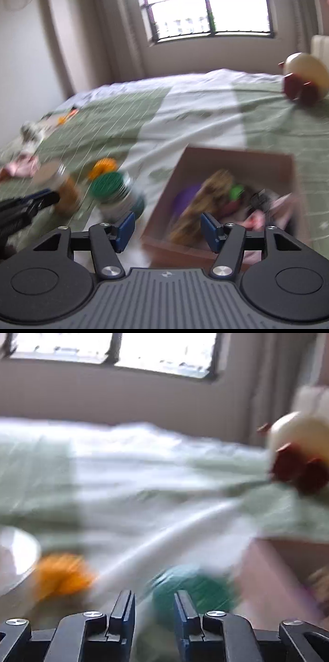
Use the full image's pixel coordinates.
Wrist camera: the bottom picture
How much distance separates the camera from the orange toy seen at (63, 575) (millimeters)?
Depth: 324 millimeters.
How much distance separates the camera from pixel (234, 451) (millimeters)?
Depth: 1228 millimeters.
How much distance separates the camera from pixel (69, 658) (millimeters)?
Depth: 74 millimeters.
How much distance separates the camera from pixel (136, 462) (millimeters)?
Depth: 845 millimeters.
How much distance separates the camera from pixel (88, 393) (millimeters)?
Depth: 2051 millimeters.
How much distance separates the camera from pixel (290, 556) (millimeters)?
Depth: 387 millimeters.
